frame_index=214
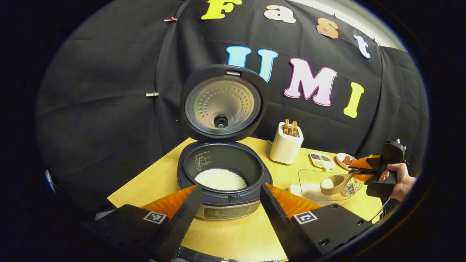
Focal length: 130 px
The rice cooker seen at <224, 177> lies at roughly 41 centimetres from the camera.
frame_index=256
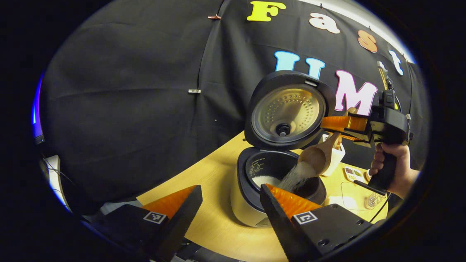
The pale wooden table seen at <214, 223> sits 27 centimetres from the camera.
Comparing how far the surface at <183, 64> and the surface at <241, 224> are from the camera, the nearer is the surface at <241, 224>.
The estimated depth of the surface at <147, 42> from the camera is 41 centimetres.
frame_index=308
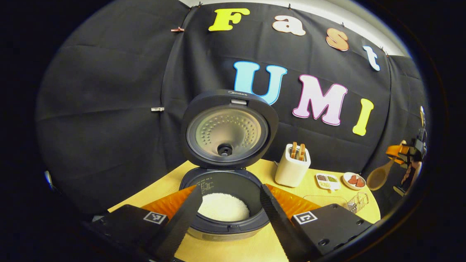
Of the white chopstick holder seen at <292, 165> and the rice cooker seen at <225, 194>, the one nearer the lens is the rice cooker.
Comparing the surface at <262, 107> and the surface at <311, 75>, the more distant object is the surface at <311, 75>.
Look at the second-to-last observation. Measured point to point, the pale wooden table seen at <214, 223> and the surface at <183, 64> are 90 centimetres apart.
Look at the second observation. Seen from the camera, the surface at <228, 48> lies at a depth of 78 centimetres.
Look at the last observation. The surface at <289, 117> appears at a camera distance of 75 centimetres.
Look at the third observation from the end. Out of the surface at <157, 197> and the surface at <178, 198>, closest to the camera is the surface at <178, 198>.
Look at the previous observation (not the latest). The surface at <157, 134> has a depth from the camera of 71 centimetres.
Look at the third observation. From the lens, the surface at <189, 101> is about 86 centimetres away.
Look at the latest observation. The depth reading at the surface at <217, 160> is 37 centimetres.
